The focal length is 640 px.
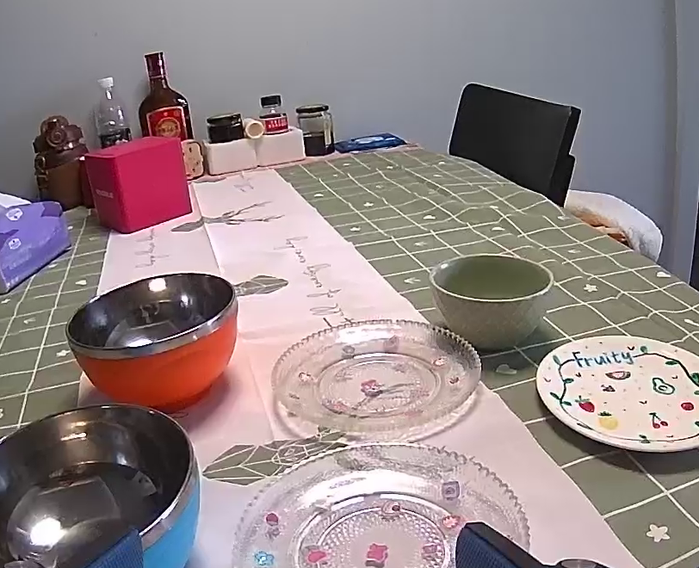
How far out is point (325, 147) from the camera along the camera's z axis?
4.165 feet

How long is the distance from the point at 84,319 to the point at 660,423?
41.5 cm

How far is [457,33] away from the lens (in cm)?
133.4

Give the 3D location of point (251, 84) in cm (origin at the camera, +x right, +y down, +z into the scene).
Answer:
(-19.1, -41.0, 125.6)

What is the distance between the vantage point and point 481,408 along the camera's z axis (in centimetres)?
42.1

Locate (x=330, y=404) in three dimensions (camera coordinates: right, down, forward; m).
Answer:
(-0.013, 0.083, 0.437)

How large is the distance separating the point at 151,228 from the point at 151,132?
0.355 m

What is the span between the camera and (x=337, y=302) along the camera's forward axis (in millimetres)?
603

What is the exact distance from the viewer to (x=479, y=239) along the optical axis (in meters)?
0.731

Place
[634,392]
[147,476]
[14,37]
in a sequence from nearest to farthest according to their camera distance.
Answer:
1. [147,476]
2. [634,392]
3. [14,37]

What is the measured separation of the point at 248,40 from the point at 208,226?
1.791ft

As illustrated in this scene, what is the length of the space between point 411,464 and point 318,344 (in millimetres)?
169

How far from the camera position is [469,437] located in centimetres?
39.2

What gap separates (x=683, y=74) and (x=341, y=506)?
162.2 cm

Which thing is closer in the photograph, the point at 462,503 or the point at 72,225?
the point at 462,503

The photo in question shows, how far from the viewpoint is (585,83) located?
4.774ft

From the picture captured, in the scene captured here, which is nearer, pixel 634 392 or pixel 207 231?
pixel 634 392

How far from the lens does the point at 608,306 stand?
0.554 m

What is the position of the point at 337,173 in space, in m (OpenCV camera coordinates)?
(-0.018, -0.193, 1.106)

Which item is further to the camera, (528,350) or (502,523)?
(528,350)

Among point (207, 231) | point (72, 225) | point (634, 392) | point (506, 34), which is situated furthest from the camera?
point (506, 34)

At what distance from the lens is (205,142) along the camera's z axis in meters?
1.222

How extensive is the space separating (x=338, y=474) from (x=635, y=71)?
1497mm
